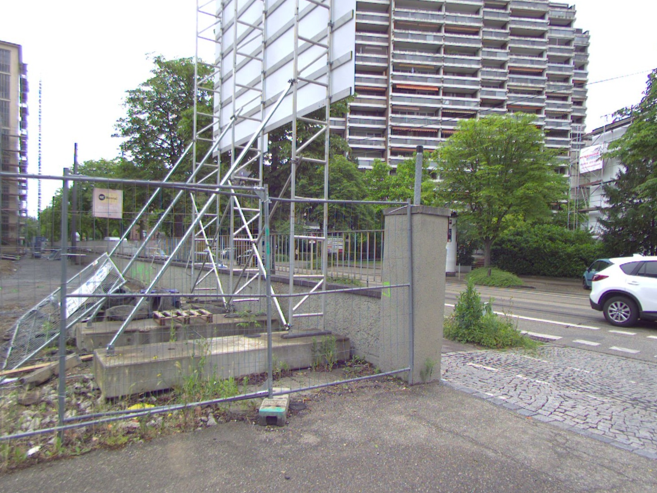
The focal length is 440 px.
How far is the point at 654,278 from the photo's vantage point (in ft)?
33.9

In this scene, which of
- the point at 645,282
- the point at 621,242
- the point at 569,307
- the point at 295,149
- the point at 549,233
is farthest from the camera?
the point at 549,233

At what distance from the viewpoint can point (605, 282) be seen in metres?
11.1

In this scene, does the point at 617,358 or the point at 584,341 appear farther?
the point at 584,341

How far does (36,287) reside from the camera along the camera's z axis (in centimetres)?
1453

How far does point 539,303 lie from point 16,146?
236 feet

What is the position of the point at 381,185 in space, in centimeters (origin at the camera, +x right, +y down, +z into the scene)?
(639, -714, 5390)

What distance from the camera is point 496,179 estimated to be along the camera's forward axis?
26.9 meters

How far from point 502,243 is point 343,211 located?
1427 centimetres

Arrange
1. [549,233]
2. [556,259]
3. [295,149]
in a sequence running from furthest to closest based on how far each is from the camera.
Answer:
1. [549,233]
2. [556,259]
3. [295,149]

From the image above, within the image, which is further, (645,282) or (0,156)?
(0,156)

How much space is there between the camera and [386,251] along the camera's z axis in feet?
17.3

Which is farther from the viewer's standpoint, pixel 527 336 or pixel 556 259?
pixel 556 259

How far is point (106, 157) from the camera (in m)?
52.7

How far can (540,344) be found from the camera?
8266mm

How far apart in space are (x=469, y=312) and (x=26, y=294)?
12.3 meters

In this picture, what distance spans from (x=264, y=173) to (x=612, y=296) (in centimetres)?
1091

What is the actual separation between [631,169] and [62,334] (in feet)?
91.8

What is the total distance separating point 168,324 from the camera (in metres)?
5.41

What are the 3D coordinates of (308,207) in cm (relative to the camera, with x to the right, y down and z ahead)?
(-207, -372, 4450)

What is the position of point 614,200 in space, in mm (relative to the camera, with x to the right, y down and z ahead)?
(16974, -2600, 27047)

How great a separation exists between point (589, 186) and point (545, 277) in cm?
1575

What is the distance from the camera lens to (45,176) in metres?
3.19
